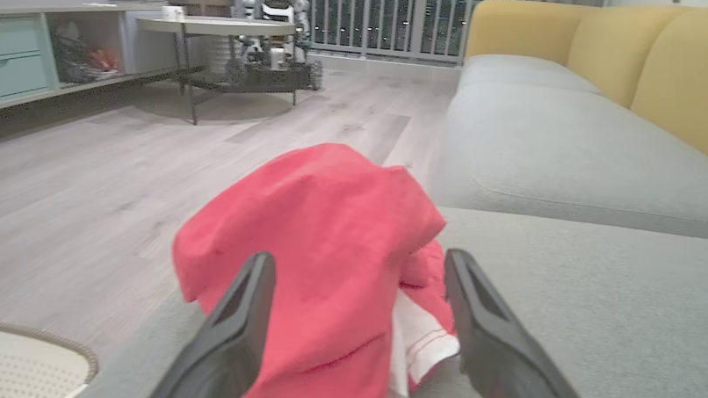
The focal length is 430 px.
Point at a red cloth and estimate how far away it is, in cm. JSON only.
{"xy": [339, 213], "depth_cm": 25.2}
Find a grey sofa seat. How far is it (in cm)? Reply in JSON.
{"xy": [553, 154], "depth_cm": 77.7}
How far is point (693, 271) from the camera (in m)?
0.40
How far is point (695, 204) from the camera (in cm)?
65.5
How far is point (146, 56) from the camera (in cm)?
239.5
